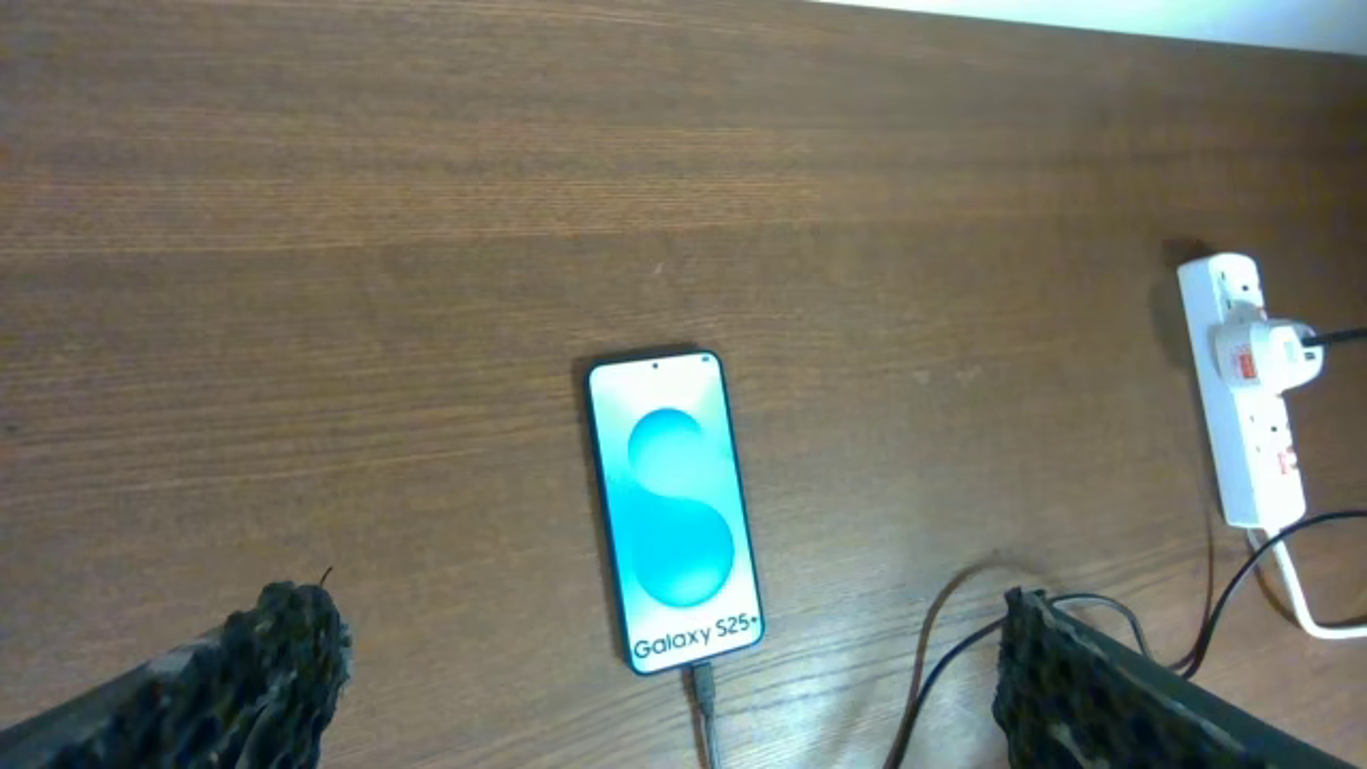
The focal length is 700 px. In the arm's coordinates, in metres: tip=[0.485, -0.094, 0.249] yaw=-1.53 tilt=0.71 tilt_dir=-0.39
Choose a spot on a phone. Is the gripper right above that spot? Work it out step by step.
Phone: pixel (680, 547)
Spot straight below the gripper: (497, 541)
Gap right in the picture ~ 0.091 m
Gap up in the picture ~ -0.003 m
Picture right, in the arm's axes = (cos(yaw), sin(yaw)) = (cos(-1.53), sin(-1.53)) = (0.041, -0.999)
Picture up, in the arm's axes = (-sin(yaw), cos(yaw)) = (0.999, 0.041)
Move = gap right * picture right + gap up * picture up = 0.091 * (0.041, -0.999) + (-0.003) * (0.999, 0.041) = (0.001, -0.091) m
New position = tip + move = (0.485, -0.094) + (0.001, -0.091) = (0.486, -0.185) m
Distance to move = sqrt(0.001**2 + (-0.091)**2) = 0.091 m
Lined up (within 0.02 m)? 0.091 >= 0.02, so no
